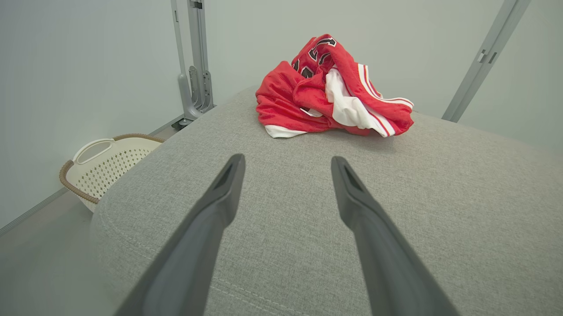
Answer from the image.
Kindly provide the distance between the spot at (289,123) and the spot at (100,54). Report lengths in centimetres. 56.6 centimetres or so.
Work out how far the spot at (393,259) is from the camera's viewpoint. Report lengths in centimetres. 6.1 centimetres from the camera.
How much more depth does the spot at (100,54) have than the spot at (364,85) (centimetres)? That's about 20.1 centimetres.
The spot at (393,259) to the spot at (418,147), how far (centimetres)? I'd say 33.5 centimetres.
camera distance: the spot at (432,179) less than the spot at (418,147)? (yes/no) Yes
